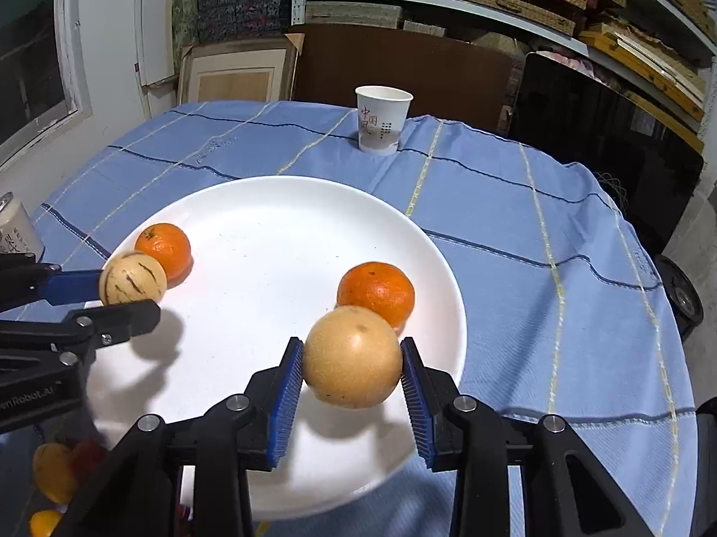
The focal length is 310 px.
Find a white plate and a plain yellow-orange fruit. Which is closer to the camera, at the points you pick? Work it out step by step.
White plate: pixel (275, 245), depth ≈ 24.5 cm
Plain yellow-orange fruit: pixel (352, 363), depth ≈ 9.8 cm
Compare the depths: 9.8 < 24.5
Closer: plain yellow-orange fruit
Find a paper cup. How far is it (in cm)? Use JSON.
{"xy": [382, 106], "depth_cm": 33.1}
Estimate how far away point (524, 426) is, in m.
0.070
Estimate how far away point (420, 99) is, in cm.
103.2
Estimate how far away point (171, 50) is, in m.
1.032
